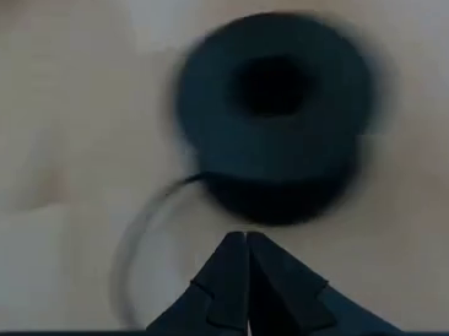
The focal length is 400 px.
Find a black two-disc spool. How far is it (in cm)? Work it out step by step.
Position in the image: (274, 99)
Edge pixels: (242, 18), (323, 209)
Apparent span = sqrt((323 - 242)**2 + (209 - 18)**2) = 207 px
Real span ~ 7.4 cm
Distance = focal length * real span / apparent span = 400 * 7.4 / 207 = 14.3 cm
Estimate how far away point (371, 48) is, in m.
0.168
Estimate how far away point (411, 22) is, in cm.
17.0
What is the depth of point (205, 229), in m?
0.146
